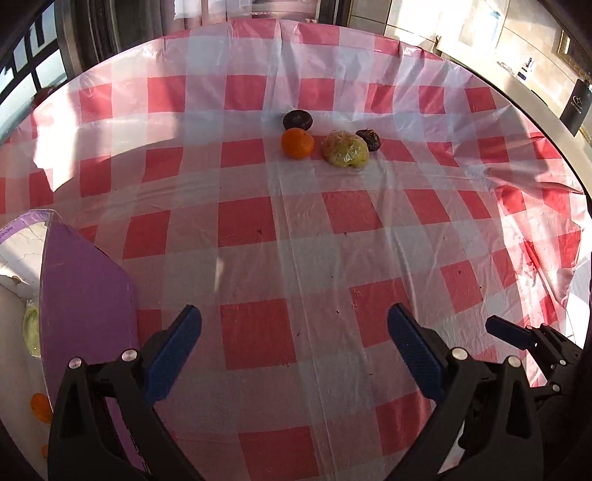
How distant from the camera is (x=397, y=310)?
99 mm

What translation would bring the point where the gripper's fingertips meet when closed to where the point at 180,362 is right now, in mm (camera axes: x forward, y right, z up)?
(-52, -49, -15)

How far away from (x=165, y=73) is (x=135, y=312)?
0.28 meters

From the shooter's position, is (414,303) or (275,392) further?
(414,303)

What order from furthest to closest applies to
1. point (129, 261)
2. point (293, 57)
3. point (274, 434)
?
point (293, 57) > point (129, 261) > point (274, 434)

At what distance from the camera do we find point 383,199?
0.25 meters

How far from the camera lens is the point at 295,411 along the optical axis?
5.63 inches

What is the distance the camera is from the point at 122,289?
14.9cm

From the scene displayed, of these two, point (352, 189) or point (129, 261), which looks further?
point (352, 189)

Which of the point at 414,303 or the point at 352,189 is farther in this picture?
the point at 352,189

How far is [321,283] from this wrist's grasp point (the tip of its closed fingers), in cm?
7.2

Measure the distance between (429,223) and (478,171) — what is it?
0.21m

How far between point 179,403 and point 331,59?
0.43m

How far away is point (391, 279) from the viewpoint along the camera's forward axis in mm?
204

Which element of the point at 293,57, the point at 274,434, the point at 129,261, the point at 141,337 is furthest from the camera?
the point at 293,57

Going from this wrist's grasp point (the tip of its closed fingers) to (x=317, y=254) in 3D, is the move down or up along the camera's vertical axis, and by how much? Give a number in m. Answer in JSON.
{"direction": "up", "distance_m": 0.025}

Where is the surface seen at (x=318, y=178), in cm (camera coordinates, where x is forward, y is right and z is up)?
(26.0, 2.7, 7.6)

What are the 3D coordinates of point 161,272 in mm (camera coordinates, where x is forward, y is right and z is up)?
(191, -127, -27)

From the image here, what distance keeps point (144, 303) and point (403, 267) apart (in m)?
0.25

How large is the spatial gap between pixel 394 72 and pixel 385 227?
265 mm

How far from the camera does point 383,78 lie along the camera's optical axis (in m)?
0.27

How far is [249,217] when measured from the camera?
0.747 feet

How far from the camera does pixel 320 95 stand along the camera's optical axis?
29.1 centimetres

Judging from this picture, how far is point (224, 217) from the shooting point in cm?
22.5

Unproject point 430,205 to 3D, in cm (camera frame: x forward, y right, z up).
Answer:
(25.8, 17.7, 5.0)

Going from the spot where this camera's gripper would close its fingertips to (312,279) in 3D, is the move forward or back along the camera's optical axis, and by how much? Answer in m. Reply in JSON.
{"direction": "forward", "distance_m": 0.069}

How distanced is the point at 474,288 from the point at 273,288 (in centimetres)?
23.1
